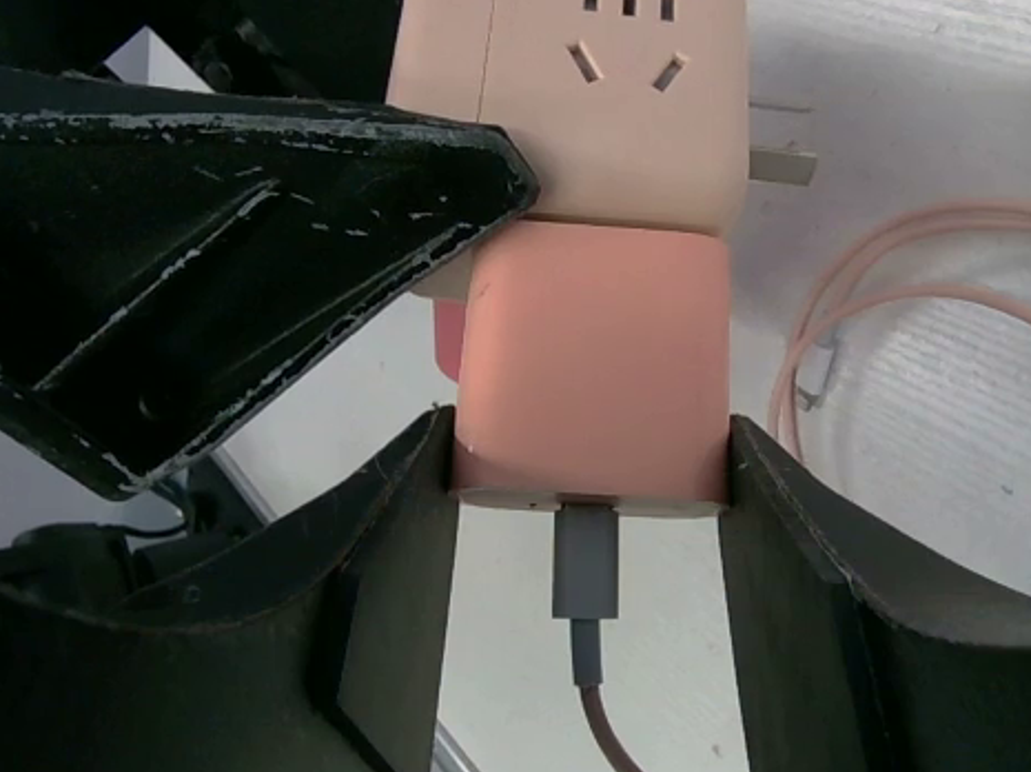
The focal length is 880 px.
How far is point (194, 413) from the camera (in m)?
0.138
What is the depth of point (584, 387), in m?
0.130
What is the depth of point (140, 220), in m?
0.119
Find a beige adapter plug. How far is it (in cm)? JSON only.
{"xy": [593, 38], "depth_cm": 13.8}
